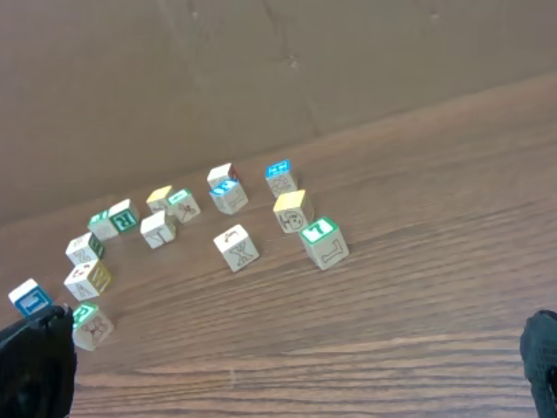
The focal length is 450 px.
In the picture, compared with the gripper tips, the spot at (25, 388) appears lower.
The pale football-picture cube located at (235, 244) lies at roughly 431 millimeters from the camera.
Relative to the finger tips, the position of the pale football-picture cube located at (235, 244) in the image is higher.
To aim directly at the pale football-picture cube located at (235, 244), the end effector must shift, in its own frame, down.
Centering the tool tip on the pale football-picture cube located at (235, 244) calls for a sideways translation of 76 millimeters left.
